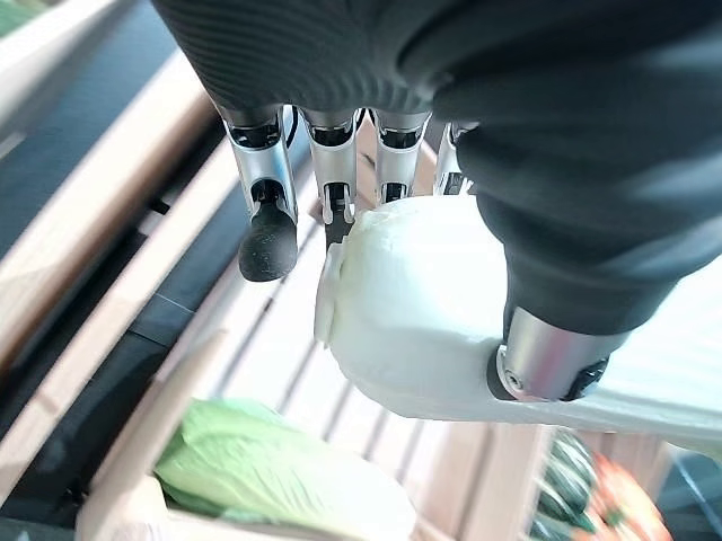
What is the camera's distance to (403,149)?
0.129 m

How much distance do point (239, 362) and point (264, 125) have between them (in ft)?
1.022

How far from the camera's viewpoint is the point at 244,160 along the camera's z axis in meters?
0.111

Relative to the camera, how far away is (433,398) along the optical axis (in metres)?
0.116

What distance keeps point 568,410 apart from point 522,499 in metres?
0.434

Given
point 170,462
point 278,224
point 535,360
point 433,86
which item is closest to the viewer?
point 433,86

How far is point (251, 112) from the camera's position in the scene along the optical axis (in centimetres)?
9.3

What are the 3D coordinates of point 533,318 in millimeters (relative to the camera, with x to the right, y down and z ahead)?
(34, 5, 73)

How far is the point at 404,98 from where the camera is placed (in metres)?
0.078

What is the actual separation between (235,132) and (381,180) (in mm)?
62

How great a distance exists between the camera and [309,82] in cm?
7.3

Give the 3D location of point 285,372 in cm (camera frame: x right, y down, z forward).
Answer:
(-9.3, 9.2, 40.3)

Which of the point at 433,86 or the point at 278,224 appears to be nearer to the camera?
the point at 433,86

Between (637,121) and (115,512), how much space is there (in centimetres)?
26.9

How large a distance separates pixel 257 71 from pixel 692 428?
0.163 m

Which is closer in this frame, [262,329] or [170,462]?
[170,462]

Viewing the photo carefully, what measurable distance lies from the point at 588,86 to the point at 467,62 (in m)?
0.017

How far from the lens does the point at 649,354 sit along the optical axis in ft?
0.374

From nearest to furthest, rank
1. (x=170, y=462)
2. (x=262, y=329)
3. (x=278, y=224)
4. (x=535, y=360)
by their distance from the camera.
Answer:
(x=535, y=360) → (x=278, y=224) → (x=170, y=462) → (x=262, y=329)

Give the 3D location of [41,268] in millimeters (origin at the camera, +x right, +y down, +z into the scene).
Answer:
(-146, -10, 159)

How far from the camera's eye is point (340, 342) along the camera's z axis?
123 mm

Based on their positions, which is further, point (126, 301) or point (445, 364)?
point (126, 301)

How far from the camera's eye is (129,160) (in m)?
0.165
